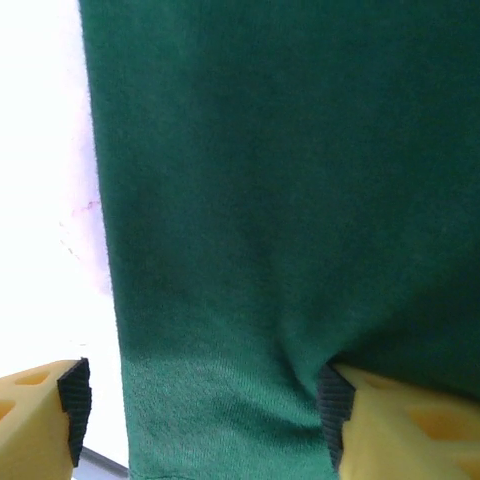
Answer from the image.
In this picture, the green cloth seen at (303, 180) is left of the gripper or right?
right
